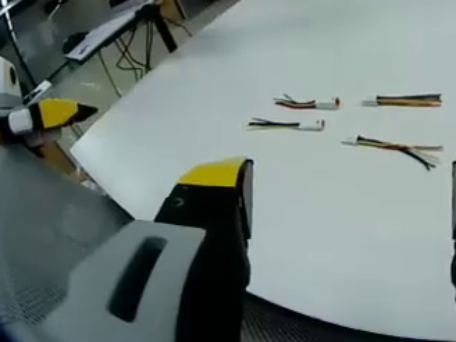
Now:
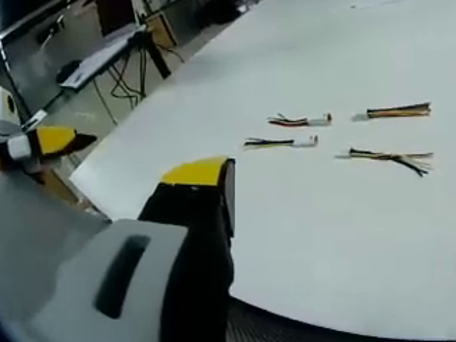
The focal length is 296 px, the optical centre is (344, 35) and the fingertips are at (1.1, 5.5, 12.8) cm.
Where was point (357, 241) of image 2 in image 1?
[360, 233]
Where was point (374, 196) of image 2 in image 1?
[380, 187]
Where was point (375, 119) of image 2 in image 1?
[385, 106]
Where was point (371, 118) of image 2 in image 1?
[380, 105]
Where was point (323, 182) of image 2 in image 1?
[329, 169]
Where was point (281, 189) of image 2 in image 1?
[285, 174]
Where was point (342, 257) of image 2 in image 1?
[344, 249]
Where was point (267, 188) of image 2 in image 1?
[273, 173]
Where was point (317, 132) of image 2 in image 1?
[324, 116]
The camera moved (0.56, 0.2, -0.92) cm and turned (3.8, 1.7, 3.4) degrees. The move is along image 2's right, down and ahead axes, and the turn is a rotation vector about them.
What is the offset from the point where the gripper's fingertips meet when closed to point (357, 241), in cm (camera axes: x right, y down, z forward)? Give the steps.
In image 1: (360, 233)
Lens distortion: too large to triangulate
Depth ≈ 17.7 cm
Right of the camera ≈ 1.0 cm
Down from the camera ≈ 15.0 cm
Offset = (right, down, depth) - fingertips = (1.0, 15.0, 17.7) - (1.1, 5.5, 12.8) = (-0.1, 9.5, 4.9) cm
Between the fingers? no
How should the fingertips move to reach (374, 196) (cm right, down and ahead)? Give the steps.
In image 1: (380, 187)
Lens distortion: too large to triangulate
Depth ≈ 21.2 cm
Right of the camera ≈ 2.4 cm
Down from the camera ≈ 13.0 cm
Offset = (right, down, depth) - fingertips = (2.4, 13.0, 21.2) - (1.1, 5.5, 12.8) = (1.3, 7.5, 8.4) cm
Between the fingers? no
